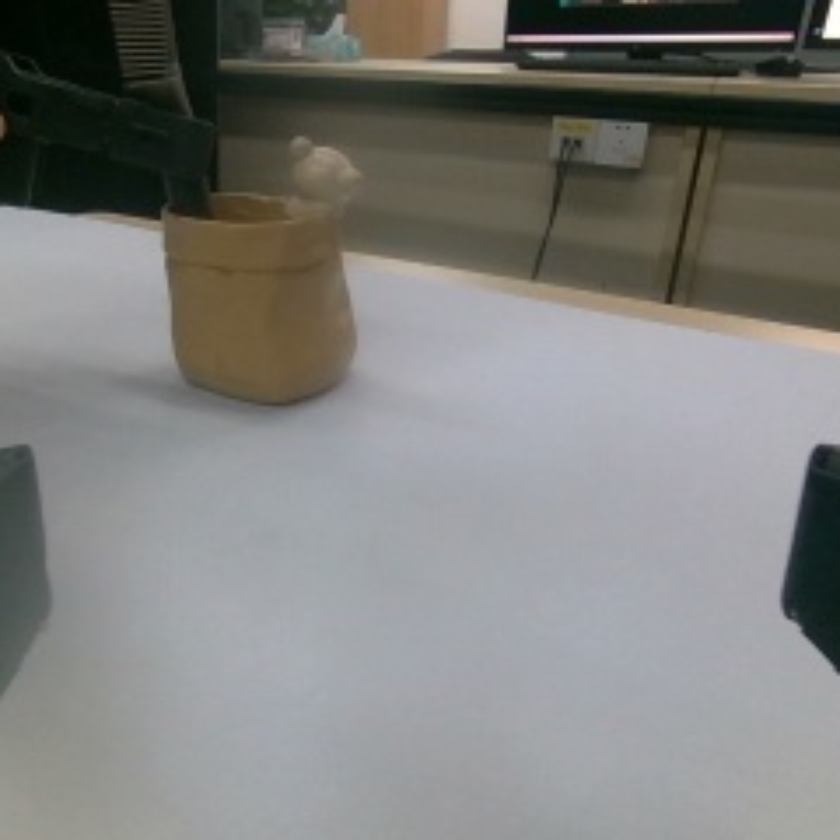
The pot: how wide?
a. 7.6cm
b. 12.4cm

a.

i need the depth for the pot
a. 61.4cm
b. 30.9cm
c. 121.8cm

b.

